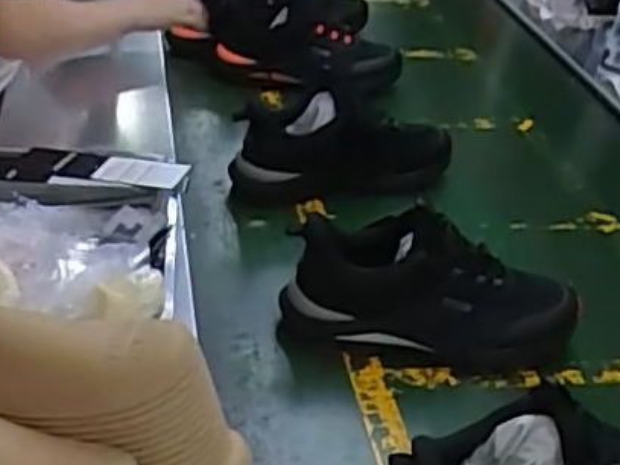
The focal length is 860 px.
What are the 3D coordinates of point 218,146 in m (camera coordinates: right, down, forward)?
(-0.144, -0.134, 1.353)

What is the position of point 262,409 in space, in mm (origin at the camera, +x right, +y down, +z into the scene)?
(-46, 169, 813)

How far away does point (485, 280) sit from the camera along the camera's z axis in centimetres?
86.7

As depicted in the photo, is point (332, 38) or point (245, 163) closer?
point (245, 163)

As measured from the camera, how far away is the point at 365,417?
2.736 feet

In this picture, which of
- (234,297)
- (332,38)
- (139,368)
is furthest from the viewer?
(332,38)

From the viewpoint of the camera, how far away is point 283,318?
93.2 centimetres

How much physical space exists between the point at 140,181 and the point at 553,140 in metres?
0.726

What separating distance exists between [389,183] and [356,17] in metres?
0.602

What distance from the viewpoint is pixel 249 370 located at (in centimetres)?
86.2

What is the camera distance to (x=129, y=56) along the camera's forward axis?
1458 mm

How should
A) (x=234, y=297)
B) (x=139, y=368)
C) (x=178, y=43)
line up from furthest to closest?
(x=178, y=43) → (x=234, y=297) → (x=139, y=368)

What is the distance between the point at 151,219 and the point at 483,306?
1.218 feet

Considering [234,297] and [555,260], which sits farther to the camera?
[555,260]

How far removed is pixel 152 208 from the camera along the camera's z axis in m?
0.968

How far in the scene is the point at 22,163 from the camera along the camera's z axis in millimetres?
1051

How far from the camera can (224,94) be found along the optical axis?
1462 mm

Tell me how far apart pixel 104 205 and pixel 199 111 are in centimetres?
51.2

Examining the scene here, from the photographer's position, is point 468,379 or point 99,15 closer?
point 468,379

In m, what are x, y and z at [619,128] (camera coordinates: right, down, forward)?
(0.484, -0.162, 1.349)

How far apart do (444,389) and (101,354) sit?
16.09 inches

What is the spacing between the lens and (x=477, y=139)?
128.0 cm

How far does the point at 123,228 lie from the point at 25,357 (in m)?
0.330
